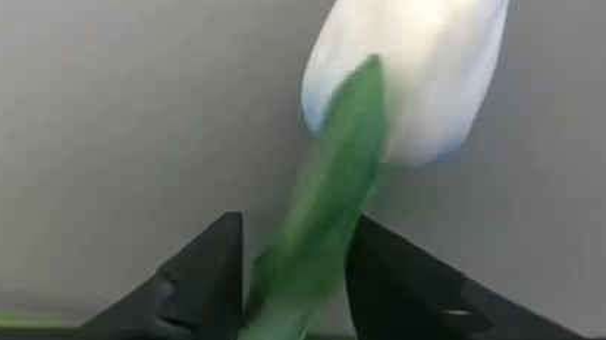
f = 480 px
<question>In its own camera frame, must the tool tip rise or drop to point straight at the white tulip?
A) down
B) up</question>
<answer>B</answer>
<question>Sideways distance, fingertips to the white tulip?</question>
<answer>right 19 millimeters</answer>
